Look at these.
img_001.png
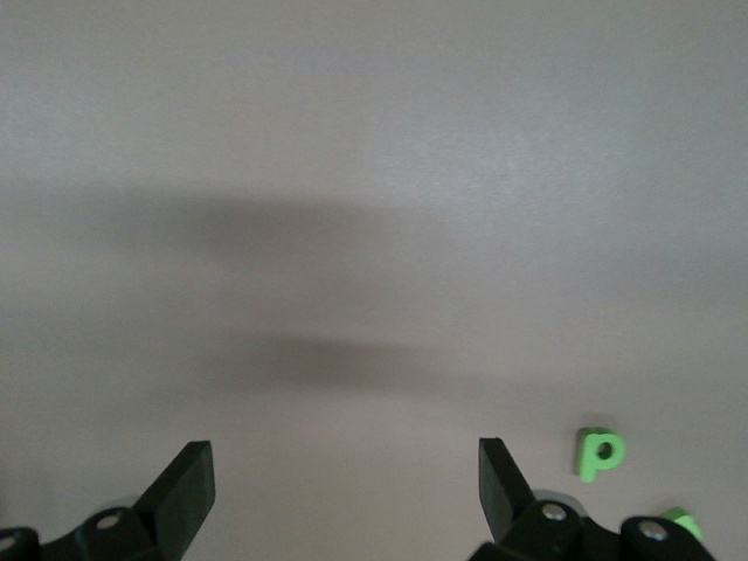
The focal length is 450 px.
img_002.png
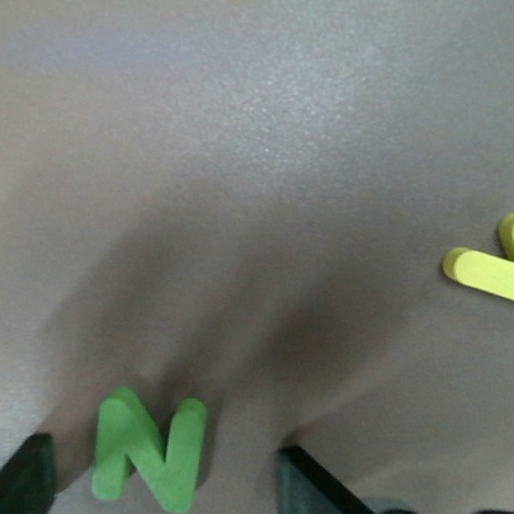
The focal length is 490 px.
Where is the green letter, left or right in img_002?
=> left
